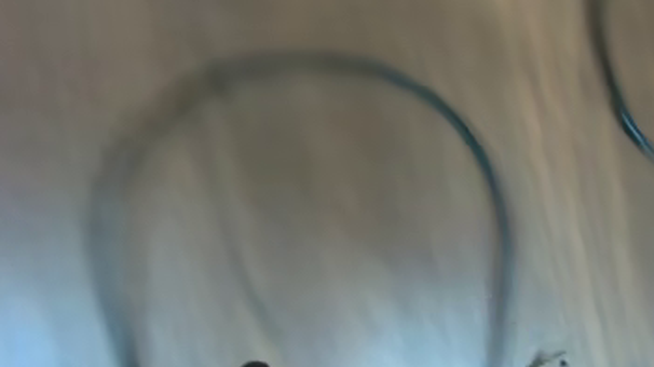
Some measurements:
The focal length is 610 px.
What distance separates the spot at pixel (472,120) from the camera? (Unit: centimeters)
~26.4 centimeters
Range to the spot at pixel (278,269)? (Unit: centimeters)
~26.6 centimeters
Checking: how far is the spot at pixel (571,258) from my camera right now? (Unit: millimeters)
~259 millimeters
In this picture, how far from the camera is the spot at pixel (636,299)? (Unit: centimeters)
~25.6 centimeters
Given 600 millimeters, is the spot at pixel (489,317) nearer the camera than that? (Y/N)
Y
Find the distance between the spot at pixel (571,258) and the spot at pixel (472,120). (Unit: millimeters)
~76 millimeters
